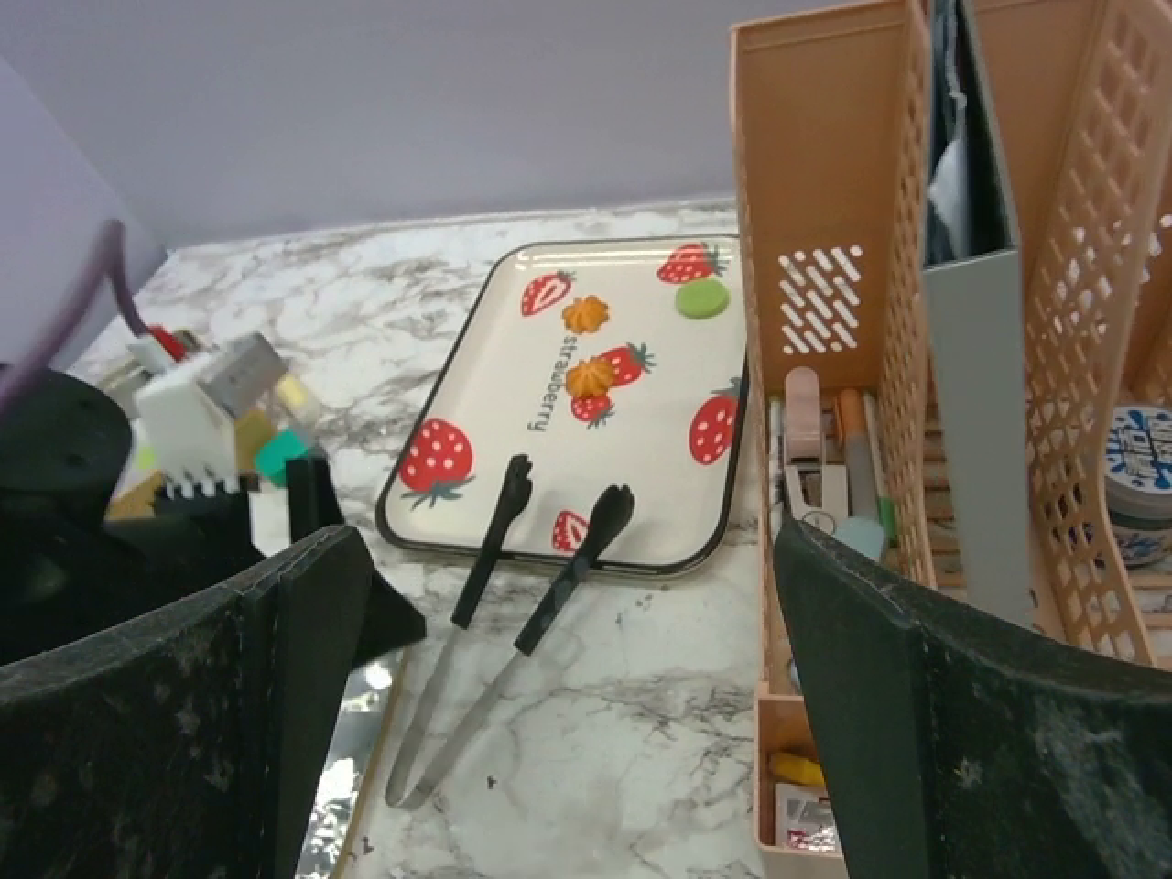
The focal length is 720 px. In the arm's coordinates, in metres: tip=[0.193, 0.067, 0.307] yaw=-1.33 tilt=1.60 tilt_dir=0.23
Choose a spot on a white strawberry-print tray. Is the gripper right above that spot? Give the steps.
White strawberry-print tray: pixel (661, 434)
Where the gripper would land: (718, 860)
Gap right in the image ≈ -0.006 m
Gap up in the image ≈ 0.285 m
Image right, in the arm's axes = (cos(yaw), sin(yaw)) = (cos(-1.33), sin(-1.33)) = (0.238, -0.971)
Image up, in the arm's axes = (-sin(yaw), cos(yaw)) = (0.971, 0.238)
Move = gap right · image right + gap up · image up = -0.006 · (0.238, -0.971) + 0.285 · (0.971, 0.238) = (0.275, 0.074) m
New position = tip + move = (0.193, 0.067) + (0.275, 0.074) = (0.468, 0.141) m
Length of the move = √(0.275² + 0.074²) = 0.285 m
Lined up (within 0.02 m)? 0.285 ≥ 0.02, so no
